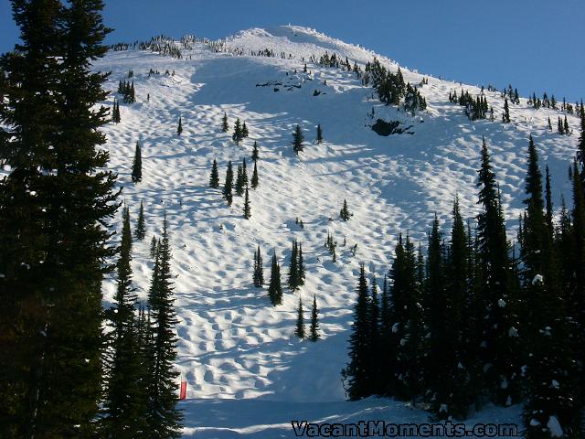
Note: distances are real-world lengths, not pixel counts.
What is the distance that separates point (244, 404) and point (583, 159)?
4591 cm

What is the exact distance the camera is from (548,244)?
35969mm

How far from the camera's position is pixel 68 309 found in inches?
580

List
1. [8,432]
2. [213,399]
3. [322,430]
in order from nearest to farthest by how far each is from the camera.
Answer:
[8,432], [322,430], [213,399]

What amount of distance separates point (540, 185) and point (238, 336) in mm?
47620

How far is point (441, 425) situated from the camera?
3180 centimetres

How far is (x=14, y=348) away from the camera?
557 inches

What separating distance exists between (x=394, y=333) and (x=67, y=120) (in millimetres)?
36428

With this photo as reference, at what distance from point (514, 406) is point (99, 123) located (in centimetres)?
2941

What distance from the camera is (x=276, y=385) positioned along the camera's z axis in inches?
2633

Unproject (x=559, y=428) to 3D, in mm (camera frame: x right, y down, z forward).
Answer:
(12234, 9557, 23344)

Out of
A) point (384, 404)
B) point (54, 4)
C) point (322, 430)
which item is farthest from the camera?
point (384, 404)

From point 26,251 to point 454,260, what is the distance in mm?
31092

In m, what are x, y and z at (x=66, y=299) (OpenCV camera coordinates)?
(-6.54, 2.31, 14.74)

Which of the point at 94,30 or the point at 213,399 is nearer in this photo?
the point at 94,30

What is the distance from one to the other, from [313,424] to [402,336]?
11893mm

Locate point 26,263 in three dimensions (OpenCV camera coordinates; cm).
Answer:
(-771, 129, 1482)

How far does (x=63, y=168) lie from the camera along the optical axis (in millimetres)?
15914

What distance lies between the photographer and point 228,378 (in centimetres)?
6806

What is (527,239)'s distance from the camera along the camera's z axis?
42.5 metres

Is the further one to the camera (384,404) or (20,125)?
(384,404)

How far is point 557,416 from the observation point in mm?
23625

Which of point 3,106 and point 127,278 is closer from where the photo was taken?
point 3,106
